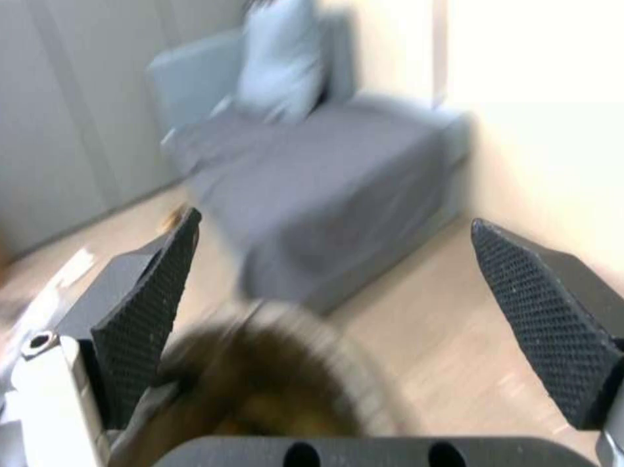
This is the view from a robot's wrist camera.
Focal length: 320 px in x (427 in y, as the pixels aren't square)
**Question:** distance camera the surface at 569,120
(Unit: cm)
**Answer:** ~79 centimeters.

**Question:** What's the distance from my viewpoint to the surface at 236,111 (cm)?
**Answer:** ~162 centimeters.

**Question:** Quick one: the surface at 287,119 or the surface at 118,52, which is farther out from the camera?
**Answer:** The surface at 118,52.

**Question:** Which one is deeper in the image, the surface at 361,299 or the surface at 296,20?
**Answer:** The surface at 296,20.

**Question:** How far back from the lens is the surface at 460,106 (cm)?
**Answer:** ~103 centimeters.

